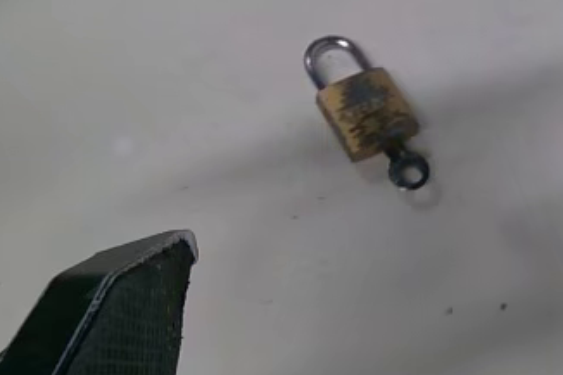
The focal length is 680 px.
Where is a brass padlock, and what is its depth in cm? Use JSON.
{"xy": [366, 109], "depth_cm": 19.7}
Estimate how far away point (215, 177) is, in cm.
19.4
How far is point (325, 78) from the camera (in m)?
0.212
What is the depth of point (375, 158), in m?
0.202
